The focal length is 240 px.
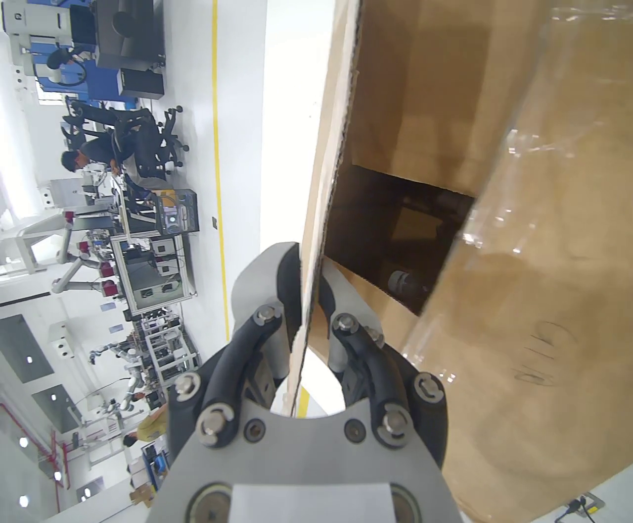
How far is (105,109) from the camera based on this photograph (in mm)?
2092

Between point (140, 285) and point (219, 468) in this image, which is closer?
point (219, 468)

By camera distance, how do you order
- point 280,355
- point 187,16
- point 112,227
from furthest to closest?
point 112,227, point 187,16, point 280,355

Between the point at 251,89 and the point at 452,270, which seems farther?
the point at 251,89

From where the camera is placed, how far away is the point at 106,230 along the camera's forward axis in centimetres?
253.1

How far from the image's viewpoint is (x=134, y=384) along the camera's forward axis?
389.5cm

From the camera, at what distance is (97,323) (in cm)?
450.1

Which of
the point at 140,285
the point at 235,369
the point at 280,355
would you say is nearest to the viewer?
the point at 235,369

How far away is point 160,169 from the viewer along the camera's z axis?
2.816 metres

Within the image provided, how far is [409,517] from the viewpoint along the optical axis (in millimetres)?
44

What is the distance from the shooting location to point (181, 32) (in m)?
2.040

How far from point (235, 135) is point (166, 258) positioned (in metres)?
2.060

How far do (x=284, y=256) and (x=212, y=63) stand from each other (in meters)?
2.357

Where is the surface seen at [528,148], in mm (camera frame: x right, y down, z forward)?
(96, -50, 95)

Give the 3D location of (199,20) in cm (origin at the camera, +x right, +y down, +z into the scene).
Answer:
(-88.0, -197.8, 176.1)

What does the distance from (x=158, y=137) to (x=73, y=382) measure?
5.166 meters

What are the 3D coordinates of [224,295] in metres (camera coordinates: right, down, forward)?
(-0.934, 0.362, 2.643)

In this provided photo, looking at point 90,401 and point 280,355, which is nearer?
point 280,355

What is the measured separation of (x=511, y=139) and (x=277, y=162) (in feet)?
1.453

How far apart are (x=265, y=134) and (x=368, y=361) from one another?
1.729 feet

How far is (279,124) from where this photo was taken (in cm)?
45.5

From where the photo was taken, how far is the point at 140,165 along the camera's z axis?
263.1cm
